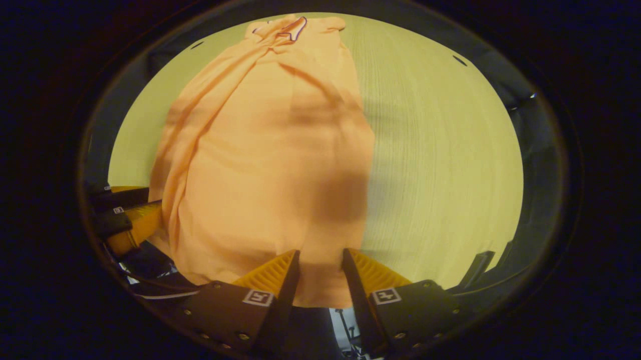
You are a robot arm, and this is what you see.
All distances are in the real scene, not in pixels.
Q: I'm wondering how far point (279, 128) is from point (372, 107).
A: Around 78 mm, point to point.
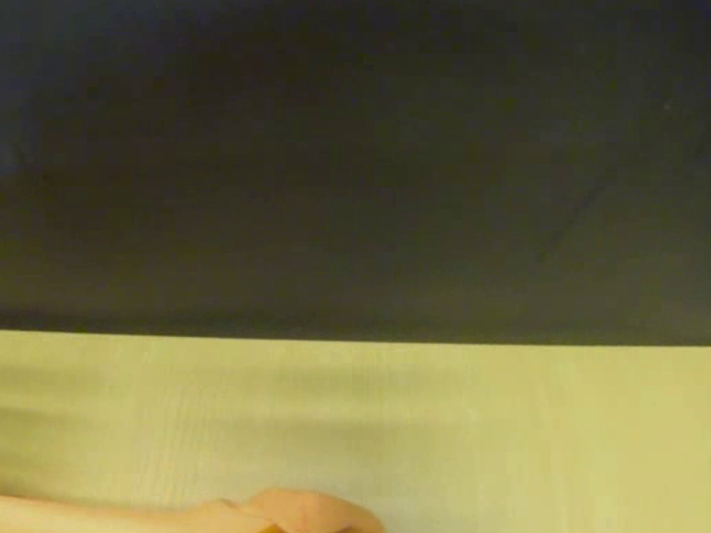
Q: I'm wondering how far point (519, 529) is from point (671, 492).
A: Around 185 mm, point to point.
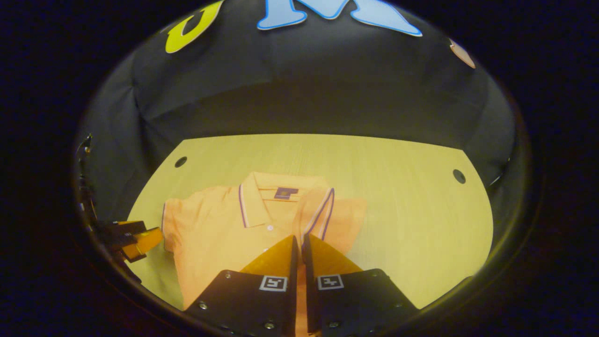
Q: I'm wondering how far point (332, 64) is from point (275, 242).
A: Around 408 mm, point to point.
